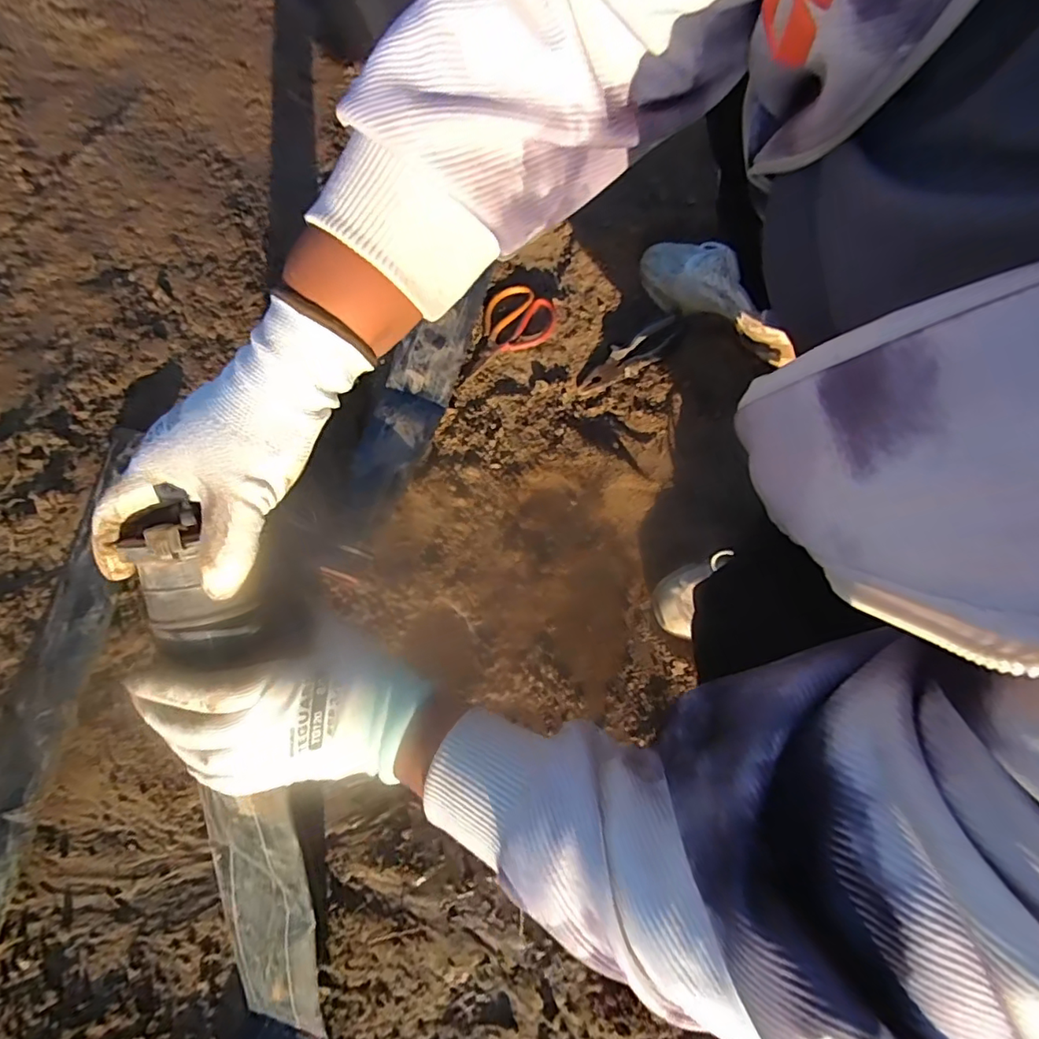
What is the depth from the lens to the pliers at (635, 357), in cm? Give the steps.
Opposite edges: (577, 388), (681, 324)
True size across the view ≈ 18.1 cm
Apparent size = sqrt((681 - 577)^2 + (388 - 324)^2) = 122 px
Focal length ≈ 550 px
Distance = focal length * true size / apparent size = 550 * 18.1 / 122 = 81.6 cm
